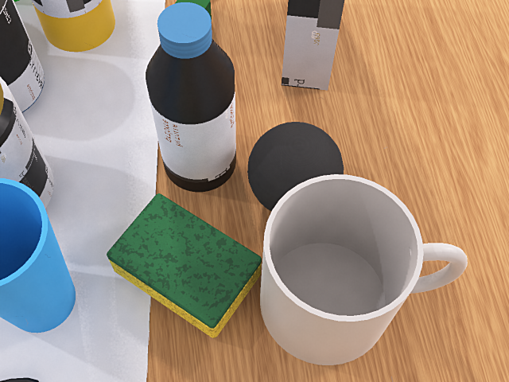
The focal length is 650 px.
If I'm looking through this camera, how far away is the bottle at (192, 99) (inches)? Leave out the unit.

15.2

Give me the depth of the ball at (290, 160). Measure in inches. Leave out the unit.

16.6

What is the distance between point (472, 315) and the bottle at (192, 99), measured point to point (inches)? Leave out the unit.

9.3

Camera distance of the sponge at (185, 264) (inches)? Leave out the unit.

16.6

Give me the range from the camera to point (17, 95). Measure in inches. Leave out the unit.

19.3

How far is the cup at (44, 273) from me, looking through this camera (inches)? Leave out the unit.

14.1

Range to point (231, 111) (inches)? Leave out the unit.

16.5

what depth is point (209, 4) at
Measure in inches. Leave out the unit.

21.3

